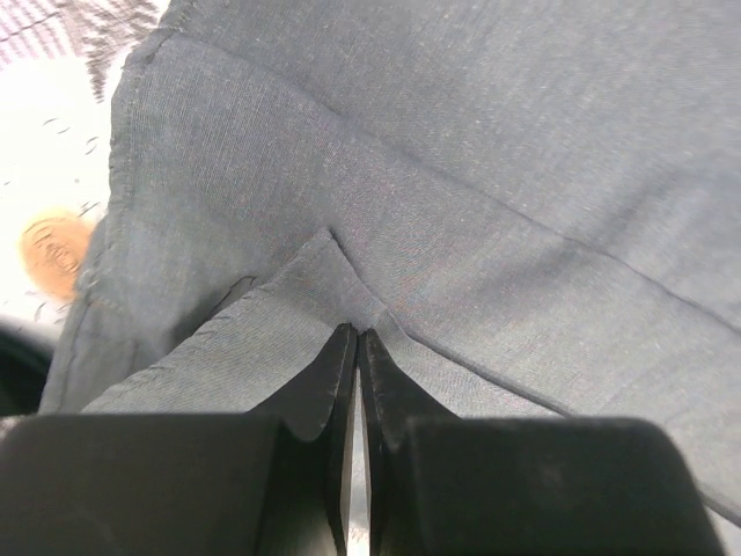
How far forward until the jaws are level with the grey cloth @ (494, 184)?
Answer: Close to 50 mm.
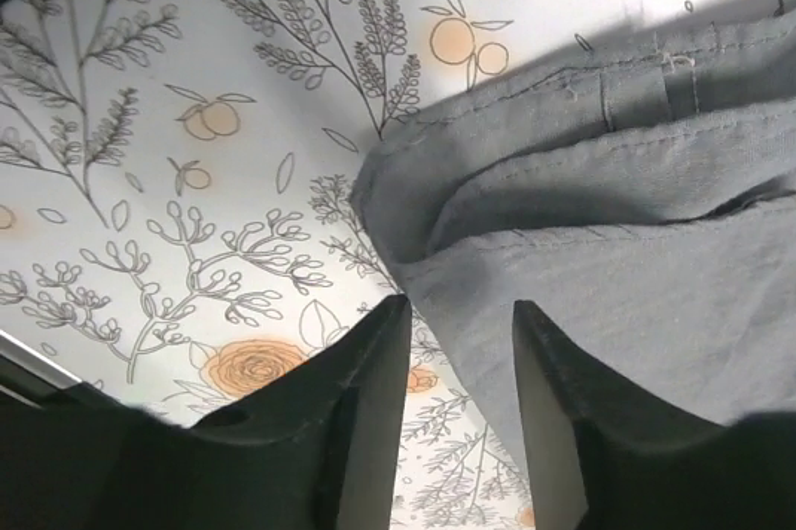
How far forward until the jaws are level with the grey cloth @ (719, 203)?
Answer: Close to 31 mm.
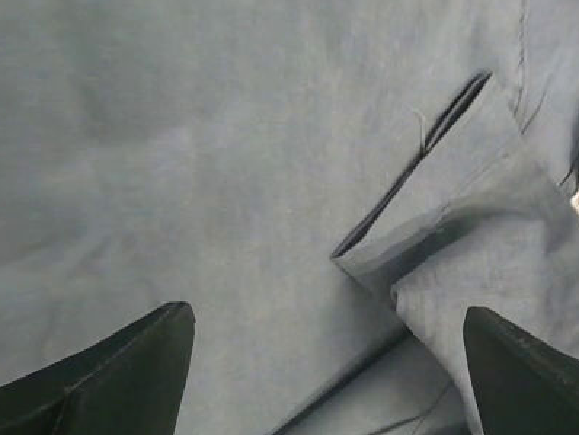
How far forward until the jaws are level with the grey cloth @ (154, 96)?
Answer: Close to 55 mm.
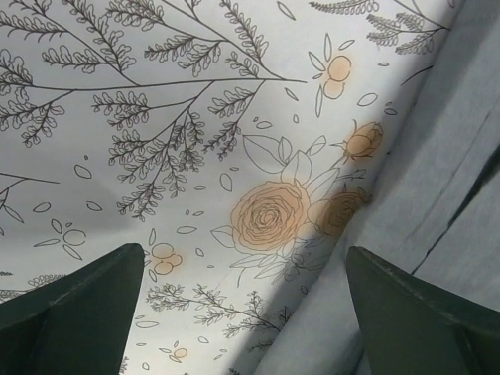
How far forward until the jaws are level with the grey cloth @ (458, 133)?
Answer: Close to 53 mm.
